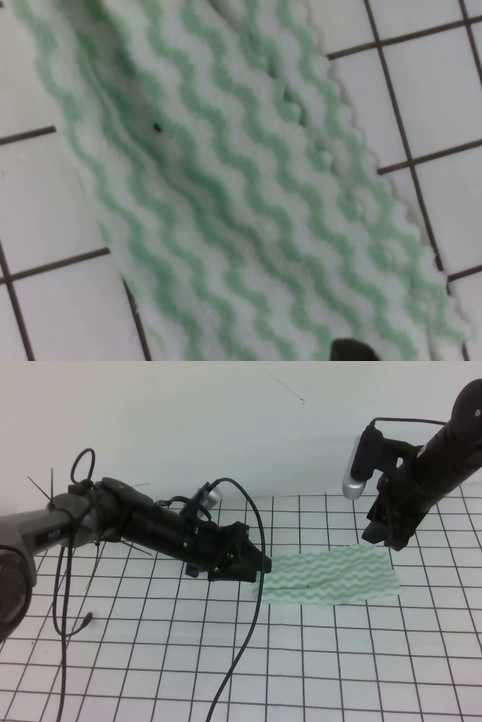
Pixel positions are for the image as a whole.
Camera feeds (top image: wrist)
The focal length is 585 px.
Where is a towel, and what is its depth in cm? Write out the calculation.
Pixel: (231, 192)
Endpoints: (111, 249), (353, 126)
Size in pixels = sqrt((353 - 111)^2 + (249 - 126)^2) = 271 px
Real size ≈ 10.5 cm
Distance = focal length * real size / size in pixels = 585 * 10.5 / 271 = 22.7 cm
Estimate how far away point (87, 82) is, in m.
0.21
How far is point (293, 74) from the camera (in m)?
0.23
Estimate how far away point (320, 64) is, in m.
0.23
